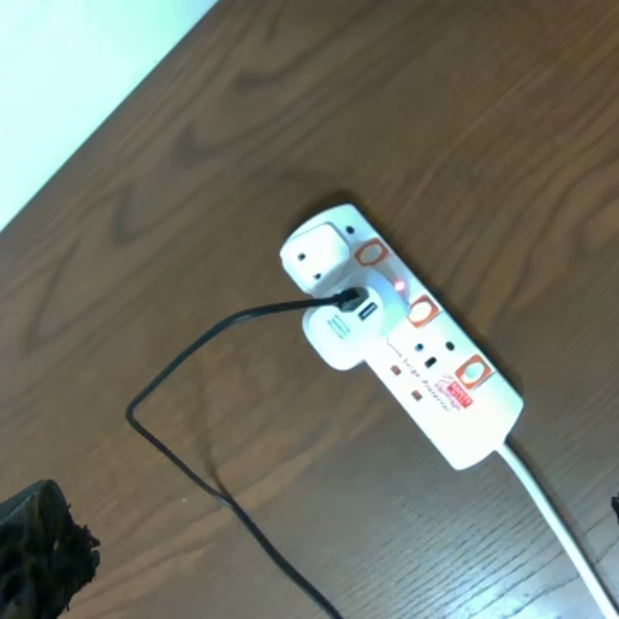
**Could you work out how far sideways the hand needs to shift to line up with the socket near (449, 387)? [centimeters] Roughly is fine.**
right: 8

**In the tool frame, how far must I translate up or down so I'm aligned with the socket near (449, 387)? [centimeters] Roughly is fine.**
down: 14

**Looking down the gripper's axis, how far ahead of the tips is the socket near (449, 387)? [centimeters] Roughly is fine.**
25

